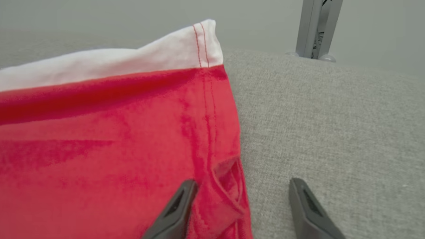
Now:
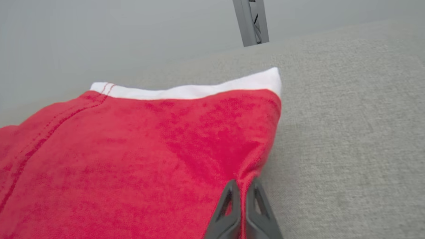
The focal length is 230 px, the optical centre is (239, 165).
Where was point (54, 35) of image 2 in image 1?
out of view
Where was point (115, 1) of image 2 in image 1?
out of view
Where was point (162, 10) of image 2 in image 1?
out of view
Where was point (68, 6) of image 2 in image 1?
out of view
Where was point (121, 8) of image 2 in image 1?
out of view
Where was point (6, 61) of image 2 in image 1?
out of view
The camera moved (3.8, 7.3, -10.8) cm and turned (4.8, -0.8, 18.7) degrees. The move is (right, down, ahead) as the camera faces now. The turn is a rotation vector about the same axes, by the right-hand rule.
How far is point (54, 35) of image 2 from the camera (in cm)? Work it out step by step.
In image 1: out of view, so can't triangulate
Depth ~ 58.5 cm
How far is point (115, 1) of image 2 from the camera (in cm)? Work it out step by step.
In image 1: out of view, so can't triangulate
Depth ~ 51.9 cm
